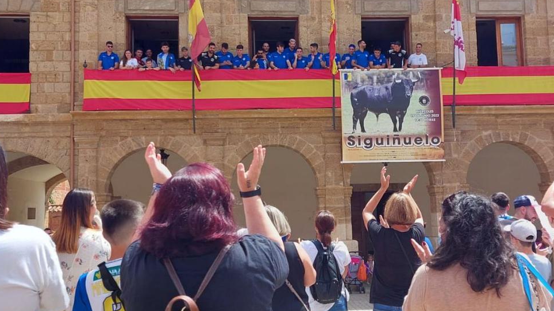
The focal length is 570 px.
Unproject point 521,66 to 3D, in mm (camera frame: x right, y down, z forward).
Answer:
(5477, -1988, 12683)

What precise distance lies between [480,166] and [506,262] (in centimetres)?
1355

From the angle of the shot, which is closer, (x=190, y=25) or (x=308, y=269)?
(x=308, y=269)

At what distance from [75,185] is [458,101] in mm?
8398

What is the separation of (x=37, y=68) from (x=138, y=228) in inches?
455

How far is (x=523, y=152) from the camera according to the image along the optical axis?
49.4ft

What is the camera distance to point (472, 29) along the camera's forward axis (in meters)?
13.0

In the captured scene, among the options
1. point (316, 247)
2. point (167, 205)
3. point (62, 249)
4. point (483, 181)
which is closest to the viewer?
point (167, 205)

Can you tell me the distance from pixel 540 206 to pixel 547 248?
0.78 metres

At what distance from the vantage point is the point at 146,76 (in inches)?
475

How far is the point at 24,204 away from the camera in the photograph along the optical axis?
16431 millimetres

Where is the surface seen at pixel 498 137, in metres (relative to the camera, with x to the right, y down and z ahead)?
(4.92, -0.40, 12.63)

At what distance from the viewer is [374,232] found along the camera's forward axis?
412 cm

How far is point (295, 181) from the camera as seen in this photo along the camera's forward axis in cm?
1494

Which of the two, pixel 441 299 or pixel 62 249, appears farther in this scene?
pixel 62 249

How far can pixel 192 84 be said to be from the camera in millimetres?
11764

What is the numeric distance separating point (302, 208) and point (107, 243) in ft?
37.8

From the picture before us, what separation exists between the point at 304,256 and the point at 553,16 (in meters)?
12.5

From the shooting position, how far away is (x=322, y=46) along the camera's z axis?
1285 centimetres

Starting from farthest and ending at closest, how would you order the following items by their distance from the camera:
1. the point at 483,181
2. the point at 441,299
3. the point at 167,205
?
the point at 483,181 > the point at 441,299 > the point at 167,205

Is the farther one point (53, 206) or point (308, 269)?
point (53, 206)

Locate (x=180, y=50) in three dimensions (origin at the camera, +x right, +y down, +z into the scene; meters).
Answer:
(-2.09, -2.30, 12.52)

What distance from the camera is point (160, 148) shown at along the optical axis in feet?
40.6
